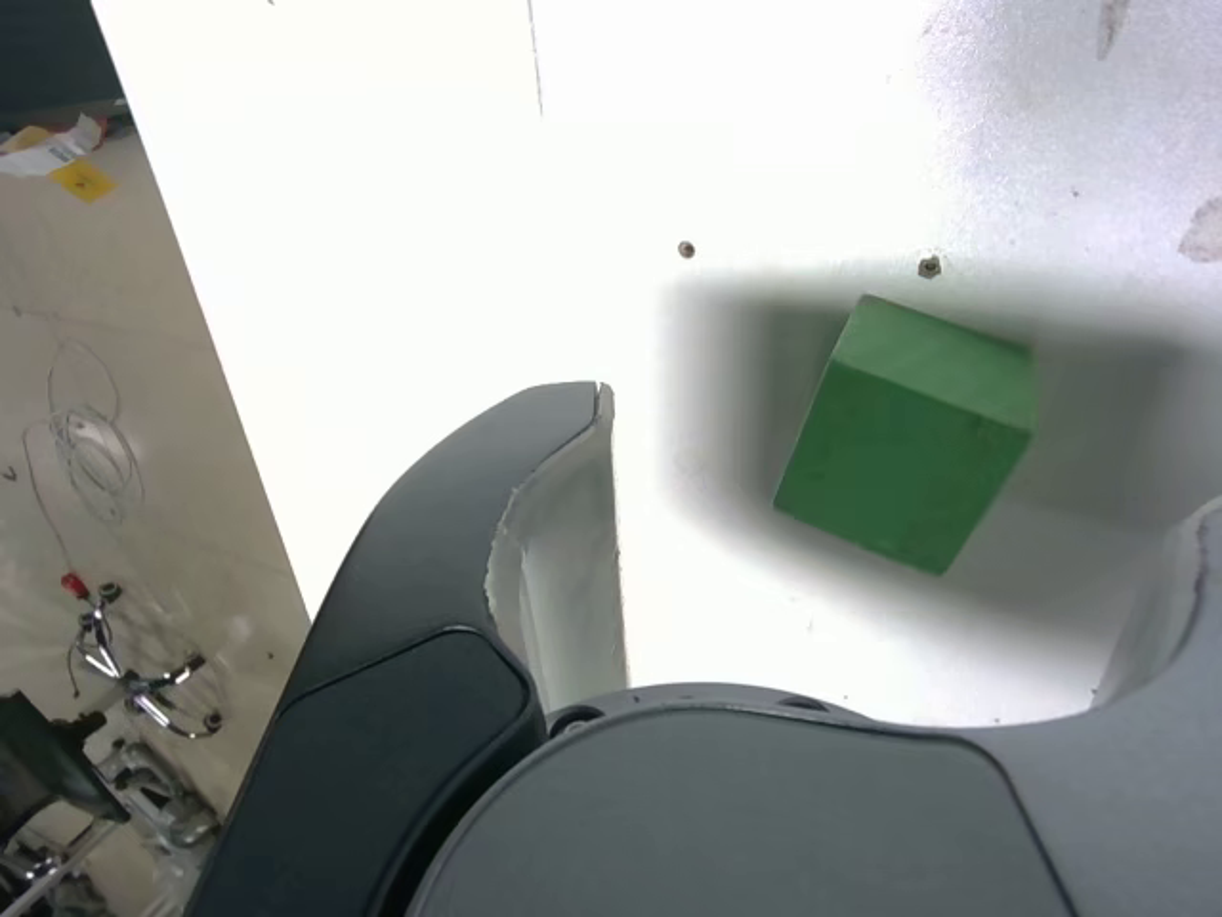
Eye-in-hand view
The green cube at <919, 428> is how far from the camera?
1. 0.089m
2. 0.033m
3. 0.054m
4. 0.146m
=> 4
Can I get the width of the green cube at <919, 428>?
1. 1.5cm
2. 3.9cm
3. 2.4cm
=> 2
